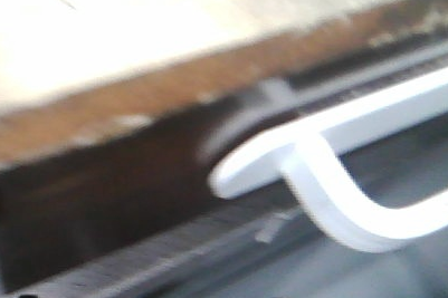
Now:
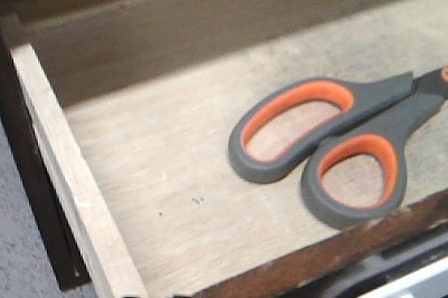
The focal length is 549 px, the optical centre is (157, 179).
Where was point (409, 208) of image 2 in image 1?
[347, 15]
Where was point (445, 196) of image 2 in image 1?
[391, 8]
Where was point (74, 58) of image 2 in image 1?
out of view
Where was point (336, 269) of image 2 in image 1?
[251, 84]
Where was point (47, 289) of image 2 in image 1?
out of view
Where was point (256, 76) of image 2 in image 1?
out of view
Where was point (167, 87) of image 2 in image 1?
out of view
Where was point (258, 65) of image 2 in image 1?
out of view
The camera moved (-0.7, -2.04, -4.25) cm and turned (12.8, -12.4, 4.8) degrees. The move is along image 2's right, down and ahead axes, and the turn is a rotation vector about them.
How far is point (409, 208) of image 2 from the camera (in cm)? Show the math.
Same point in image 1: (347, 15)
Lens distortion: small
Corrected for the turn = (347, 15) rotated by (-12.8, 12.4, -4.8) degrees = (470, 112)
Parallax in y = 112 − 208 = -96 px
Pixels from centre = 112 − 179 = -67 px
Depth = (focal length × move down − pixels from centre × move ahead) / parallax = (549 × (-2.04) − (-67) × (-4.25)) / (-96) = (-1119.96 − 284.75) / (-96) = -1404.71 / (-96) = 14.6 cm
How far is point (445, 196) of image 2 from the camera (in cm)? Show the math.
Same point in image 1: (391, 8)
Lens distortion: small
Corrected for the turn = (391, 8) rotated by (-12.8, 12.4, -4.8) degrees = (520, 98)
Parallax in y = 98 − 196 = -98 px
Pixels from centre = 98 − 179 = -81 px
Depth = (focal length × move down − pixels from centre × move ahead) / parallax = (549 × (-2.04) − (-81) × (-4.25)) / (-98) = (-1119.96 − 344.25) / (-98) = -1464.21 / (-98) = 14.9 cm
